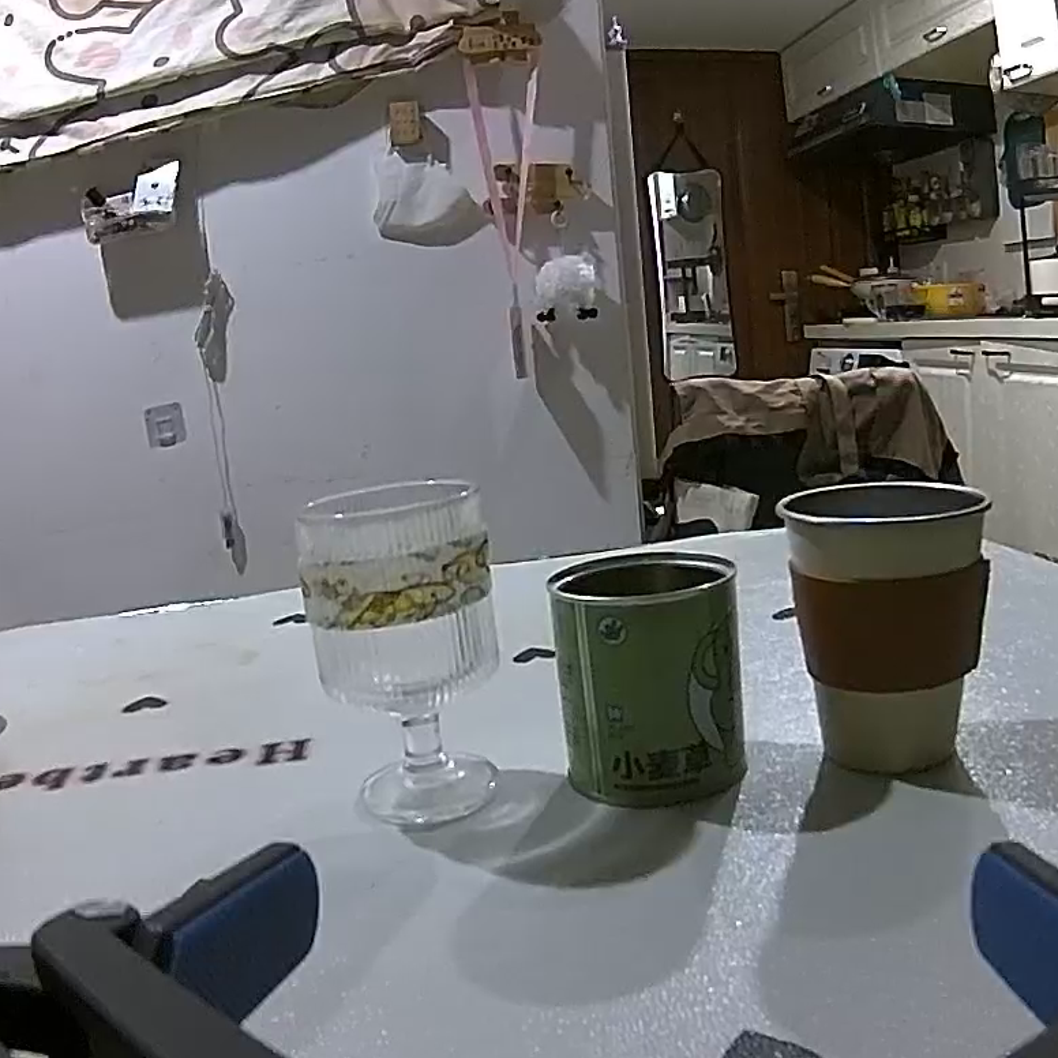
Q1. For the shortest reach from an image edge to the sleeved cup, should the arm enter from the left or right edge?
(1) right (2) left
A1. (1)

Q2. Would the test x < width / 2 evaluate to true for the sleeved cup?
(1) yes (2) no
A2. (2)

